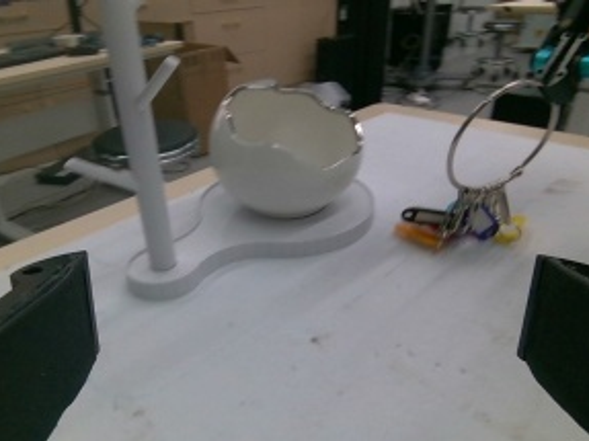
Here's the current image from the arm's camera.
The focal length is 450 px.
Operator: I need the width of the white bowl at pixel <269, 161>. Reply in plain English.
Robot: The white bowl at pixel <269, 161>: about 12.3 cm.
